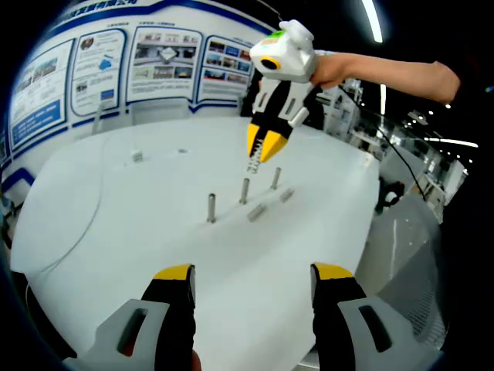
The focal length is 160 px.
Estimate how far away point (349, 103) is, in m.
2.59
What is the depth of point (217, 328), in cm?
13.9
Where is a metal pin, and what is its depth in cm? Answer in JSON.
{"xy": [245, 179], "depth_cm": 32.1}
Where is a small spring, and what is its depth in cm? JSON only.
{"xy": [255, 161], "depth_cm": 23.6}
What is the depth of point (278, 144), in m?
0.21
